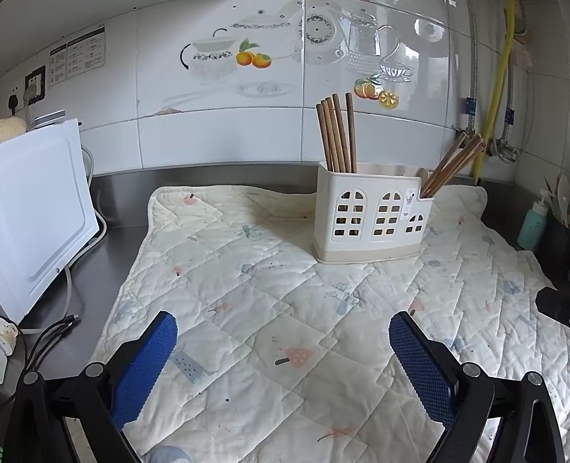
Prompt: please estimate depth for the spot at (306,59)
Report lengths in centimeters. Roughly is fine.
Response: About 42 centimeters

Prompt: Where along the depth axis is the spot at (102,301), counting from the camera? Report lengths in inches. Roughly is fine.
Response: About 12 inches

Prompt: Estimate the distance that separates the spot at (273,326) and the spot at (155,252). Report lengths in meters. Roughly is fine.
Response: About 0.25 meters

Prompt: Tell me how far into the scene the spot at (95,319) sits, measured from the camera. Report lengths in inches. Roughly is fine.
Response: About 11 inches

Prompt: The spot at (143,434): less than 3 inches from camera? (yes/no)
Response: No

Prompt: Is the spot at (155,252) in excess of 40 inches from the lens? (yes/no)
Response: No

